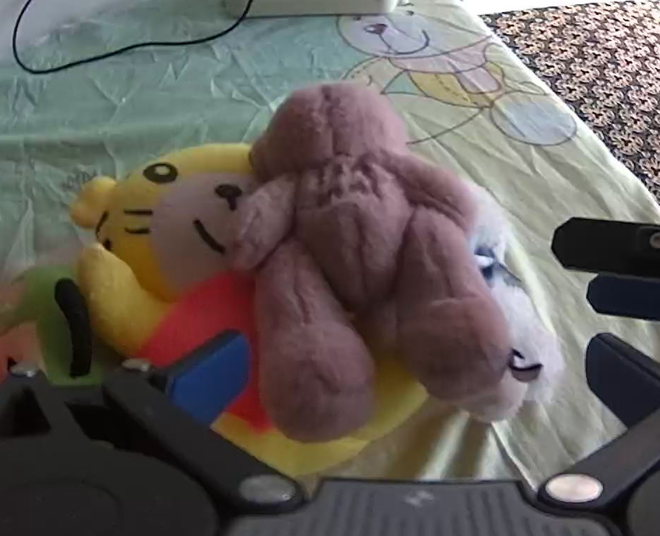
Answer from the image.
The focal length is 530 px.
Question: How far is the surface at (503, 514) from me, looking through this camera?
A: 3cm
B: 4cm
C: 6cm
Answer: C

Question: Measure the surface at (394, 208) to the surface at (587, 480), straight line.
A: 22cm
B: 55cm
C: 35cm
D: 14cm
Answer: D

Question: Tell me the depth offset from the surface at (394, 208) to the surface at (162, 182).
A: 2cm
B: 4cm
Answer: B

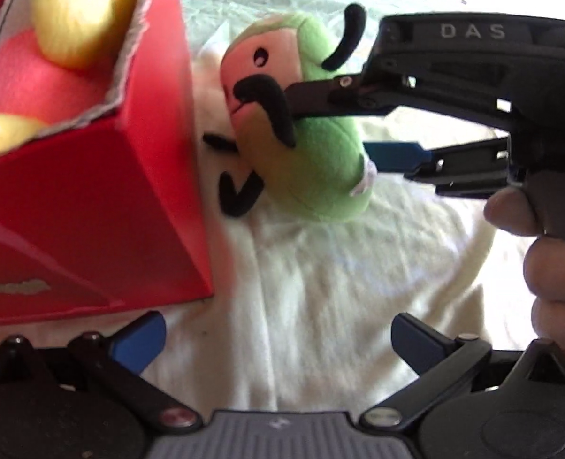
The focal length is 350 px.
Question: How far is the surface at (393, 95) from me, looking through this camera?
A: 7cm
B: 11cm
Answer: B

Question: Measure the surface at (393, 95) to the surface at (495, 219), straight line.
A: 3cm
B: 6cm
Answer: B

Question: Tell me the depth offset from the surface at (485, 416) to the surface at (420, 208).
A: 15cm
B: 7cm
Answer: A

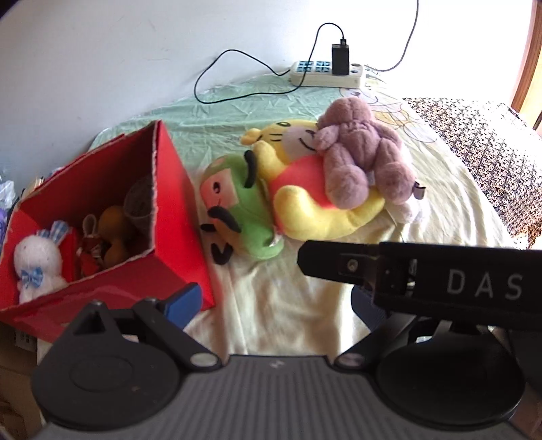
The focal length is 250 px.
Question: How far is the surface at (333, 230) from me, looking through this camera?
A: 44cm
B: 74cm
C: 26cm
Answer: C

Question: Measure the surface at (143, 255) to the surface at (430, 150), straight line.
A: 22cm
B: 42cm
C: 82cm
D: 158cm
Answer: B

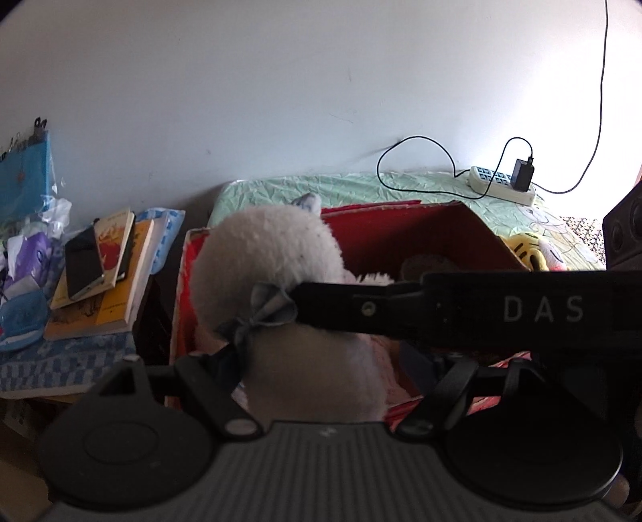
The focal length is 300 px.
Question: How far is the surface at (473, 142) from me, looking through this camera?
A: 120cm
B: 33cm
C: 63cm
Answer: C

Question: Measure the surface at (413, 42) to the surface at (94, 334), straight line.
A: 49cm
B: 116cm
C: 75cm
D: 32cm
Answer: C

